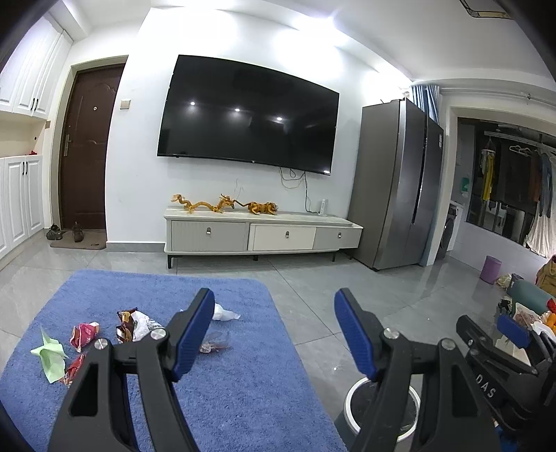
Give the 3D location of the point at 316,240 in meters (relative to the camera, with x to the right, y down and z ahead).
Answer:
(0.372, 0.061, 1.911)

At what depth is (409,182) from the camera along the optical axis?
173.7cm

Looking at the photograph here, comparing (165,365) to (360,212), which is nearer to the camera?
(165,365)

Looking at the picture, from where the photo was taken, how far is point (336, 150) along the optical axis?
6.706 ft

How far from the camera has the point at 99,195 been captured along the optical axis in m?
1.727

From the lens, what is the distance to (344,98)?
1886 millimetres

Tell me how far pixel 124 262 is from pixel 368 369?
180.6cm

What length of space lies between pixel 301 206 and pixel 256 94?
1140 millimetres

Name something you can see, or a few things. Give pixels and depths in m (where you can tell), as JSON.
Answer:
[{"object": "folded pale-green paper", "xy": [48, 354]}, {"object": "crumpled pink-and-red wrapper", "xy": [83, 333]}, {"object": "brown-and-white snack bag", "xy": [130, 324], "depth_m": 0.302}, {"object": "clear plastic wrapper", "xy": [215, 342]}, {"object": "white crumpled tissue", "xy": [222, 313], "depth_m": 0.404}, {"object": "fluffy blue rug", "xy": [222, 393], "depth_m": 0.249}]

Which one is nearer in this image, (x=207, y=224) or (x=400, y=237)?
(x=207, y=224)

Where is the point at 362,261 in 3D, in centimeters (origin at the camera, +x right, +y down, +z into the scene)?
(92.7, 29.5, 210.4)

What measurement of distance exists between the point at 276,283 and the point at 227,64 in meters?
1.816

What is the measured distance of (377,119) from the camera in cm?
181.2

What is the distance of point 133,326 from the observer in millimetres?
302

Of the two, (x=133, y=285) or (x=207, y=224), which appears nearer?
(x=133, y=285)

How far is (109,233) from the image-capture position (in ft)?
4.744

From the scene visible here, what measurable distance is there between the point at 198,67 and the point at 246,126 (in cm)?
68.3

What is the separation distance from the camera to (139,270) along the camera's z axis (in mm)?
1330
